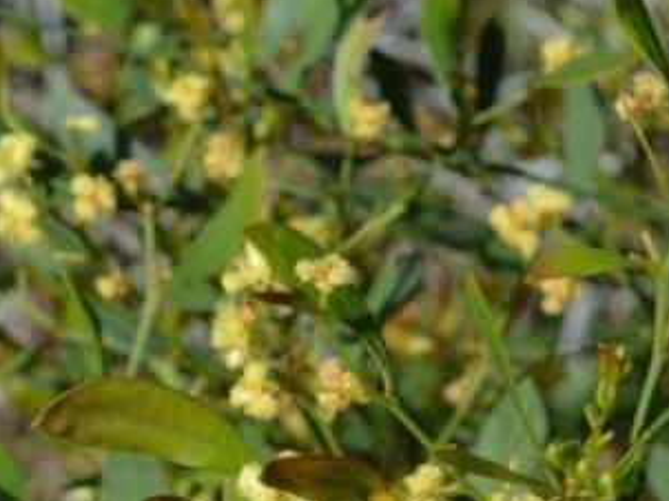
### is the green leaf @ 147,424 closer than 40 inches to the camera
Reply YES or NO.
YES

